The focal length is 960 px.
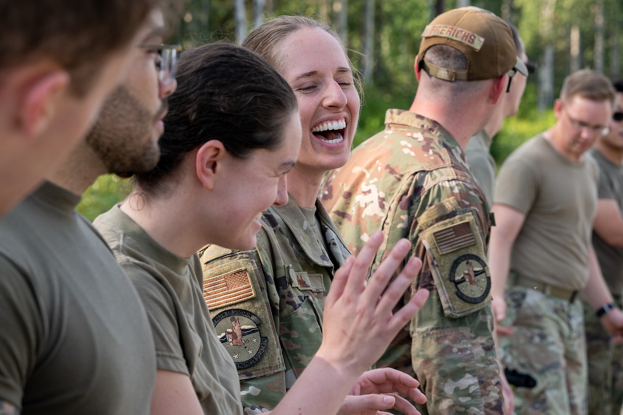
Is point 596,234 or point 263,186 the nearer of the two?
point 263,186

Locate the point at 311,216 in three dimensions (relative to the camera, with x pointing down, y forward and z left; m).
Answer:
(0.02, 2.73, 0.00)

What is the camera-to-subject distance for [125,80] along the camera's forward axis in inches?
58.1

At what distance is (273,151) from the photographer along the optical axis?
191 cm

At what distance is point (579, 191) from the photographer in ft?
17.0

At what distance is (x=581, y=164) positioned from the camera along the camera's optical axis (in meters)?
5.33

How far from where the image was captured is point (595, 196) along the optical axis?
17.6ft

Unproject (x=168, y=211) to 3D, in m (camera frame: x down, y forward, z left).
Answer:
(0.01, 1.87, 0.28)

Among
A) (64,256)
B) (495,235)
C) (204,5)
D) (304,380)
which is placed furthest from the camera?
(204,5)

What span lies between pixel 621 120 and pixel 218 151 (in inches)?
187

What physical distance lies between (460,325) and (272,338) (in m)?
0.83

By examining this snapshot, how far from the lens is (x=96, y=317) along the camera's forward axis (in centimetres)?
135

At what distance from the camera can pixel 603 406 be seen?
5571 mm

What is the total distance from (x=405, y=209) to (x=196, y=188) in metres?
1.26

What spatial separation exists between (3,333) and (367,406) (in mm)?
1167

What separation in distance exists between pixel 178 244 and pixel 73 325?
0.56 meters

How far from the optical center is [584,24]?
43.9m

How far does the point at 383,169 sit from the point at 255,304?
3.25 ft

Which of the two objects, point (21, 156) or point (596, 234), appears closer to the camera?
point (21, 156)

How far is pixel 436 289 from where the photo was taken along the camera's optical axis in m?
2.91

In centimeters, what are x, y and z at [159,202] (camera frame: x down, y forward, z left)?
(-1, 188, 30)

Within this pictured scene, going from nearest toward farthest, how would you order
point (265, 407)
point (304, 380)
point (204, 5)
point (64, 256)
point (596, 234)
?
point (64, 256) < point (304, 380) < point (265, 407) < point (596, 234) < point (204, 5)

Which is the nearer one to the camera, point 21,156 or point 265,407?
point 21,156
